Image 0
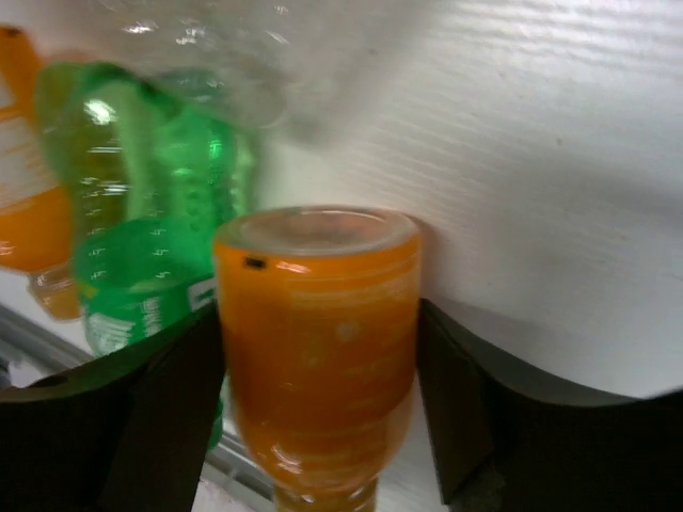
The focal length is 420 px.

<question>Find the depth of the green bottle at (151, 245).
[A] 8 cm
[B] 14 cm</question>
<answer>[B] 14 cm</answer>
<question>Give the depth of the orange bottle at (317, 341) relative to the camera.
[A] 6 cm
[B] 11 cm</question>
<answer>[B] 11 cm</answer>
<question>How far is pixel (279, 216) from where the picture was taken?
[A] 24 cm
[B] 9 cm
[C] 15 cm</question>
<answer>[C] 15 cm</answer>
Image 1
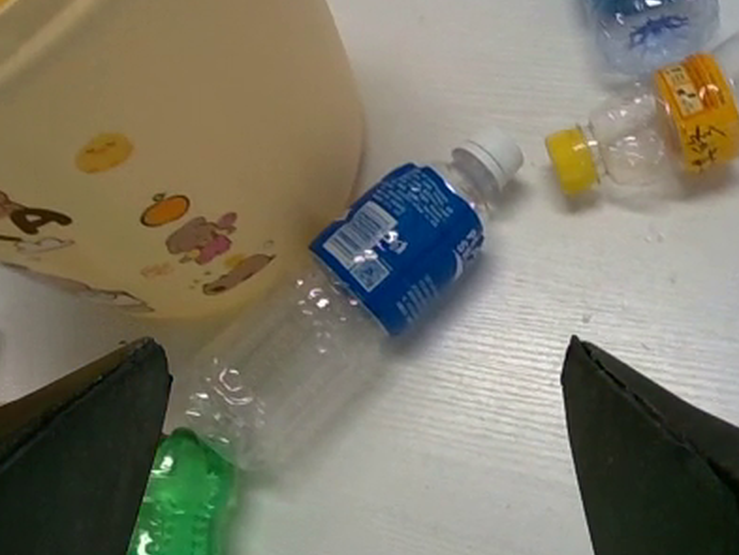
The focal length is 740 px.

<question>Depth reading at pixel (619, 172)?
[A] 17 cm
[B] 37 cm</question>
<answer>[B] 37 cm</answer>
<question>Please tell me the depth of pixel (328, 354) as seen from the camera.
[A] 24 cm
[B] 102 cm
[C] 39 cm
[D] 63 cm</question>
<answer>[C] 39 cm</answer>
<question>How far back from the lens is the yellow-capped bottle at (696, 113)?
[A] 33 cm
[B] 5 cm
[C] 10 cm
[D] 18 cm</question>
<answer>[A] 33 cm</answer>
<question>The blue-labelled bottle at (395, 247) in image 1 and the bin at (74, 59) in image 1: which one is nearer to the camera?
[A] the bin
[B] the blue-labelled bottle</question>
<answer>[A] the bin</answer>
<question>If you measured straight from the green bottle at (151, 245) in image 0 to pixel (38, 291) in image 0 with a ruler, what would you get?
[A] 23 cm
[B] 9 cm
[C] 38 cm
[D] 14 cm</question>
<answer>[B] 9 cm</answer>
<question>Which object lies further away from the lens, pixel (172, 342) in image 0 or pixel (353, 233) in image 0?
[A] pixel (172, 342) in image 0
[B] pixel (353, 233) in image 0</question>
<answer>[B] pixel (353, 233) in image 0</answer>
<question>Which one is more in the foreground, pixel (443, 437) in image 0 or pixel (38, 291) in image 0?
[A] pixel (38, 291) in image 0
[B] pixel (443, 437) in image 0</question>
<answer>[B] pixel (443, 437) in image 0</answer>
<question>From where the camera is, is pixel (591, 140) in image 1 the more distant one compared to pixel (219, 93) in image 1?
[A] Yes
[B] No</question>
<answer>[A] Yes</answer>
